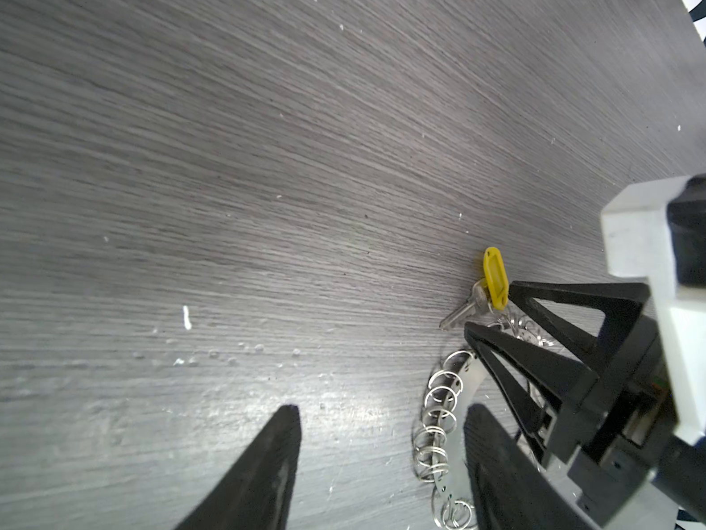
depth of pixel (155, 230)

About 0.13 metres

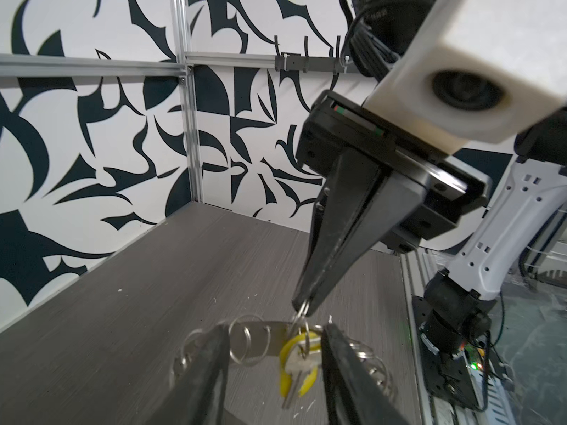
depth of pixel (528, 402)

About 0.41 metres

